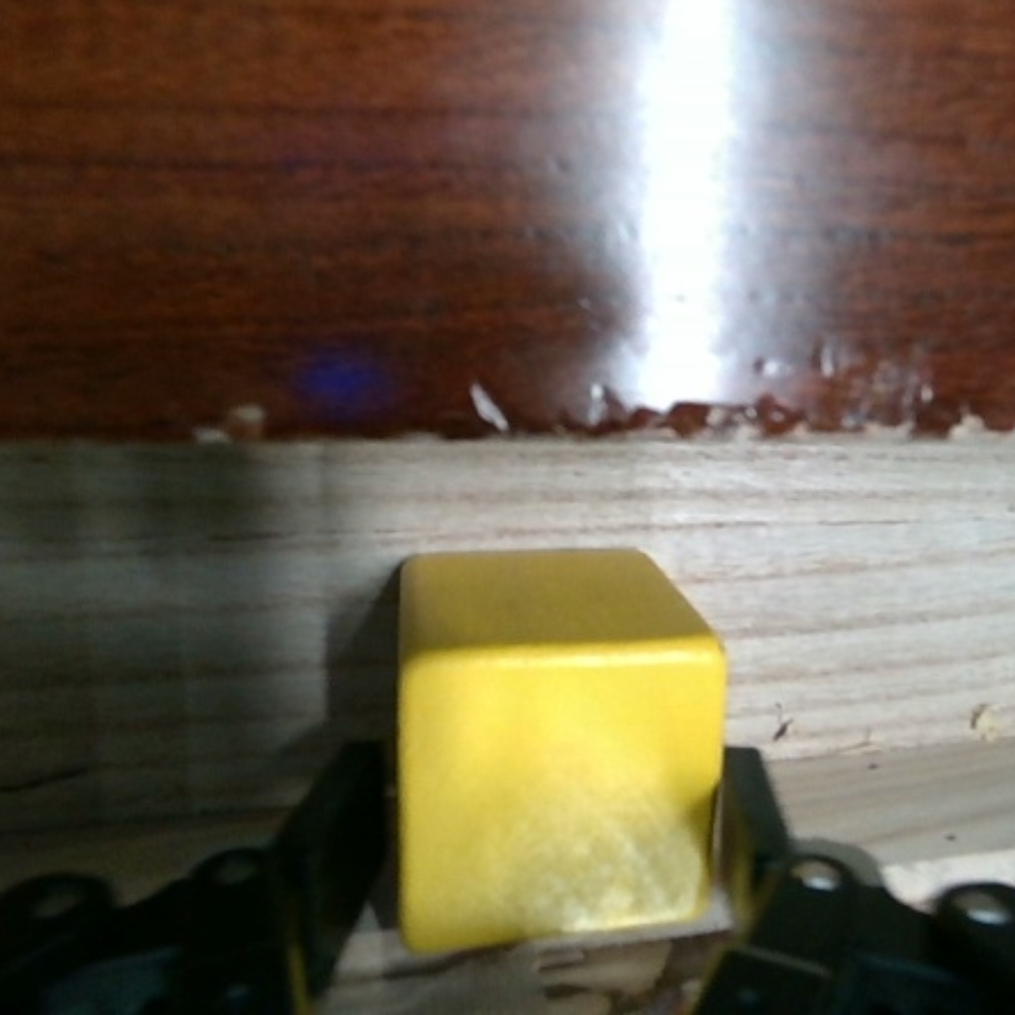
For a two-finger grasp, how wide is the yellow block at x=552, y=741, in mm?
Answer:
It's about 50 mm across.
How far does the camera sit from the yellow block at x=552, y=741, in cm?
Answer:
About 13.2 cm.
